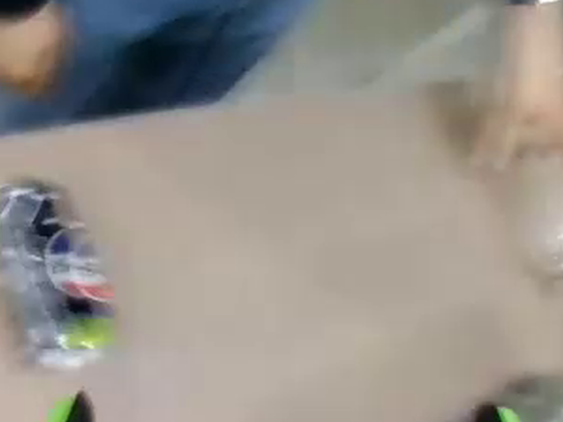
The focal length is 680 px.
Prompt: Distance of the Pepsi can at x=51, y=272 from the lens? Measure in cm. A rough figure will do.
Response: 40 cm.

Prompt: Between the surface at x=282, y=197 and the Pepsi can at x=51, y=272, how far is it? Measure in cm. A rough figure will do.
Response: 21 cm.

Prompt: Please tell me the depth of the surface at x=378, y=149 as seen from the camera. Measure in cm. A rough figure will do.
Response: 62 cm.

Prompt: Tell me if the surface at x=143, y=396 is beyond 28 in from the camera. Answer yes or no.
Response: No.

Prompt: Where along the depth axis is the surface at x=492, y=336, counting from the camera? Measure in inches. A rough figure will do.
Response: 24 in.

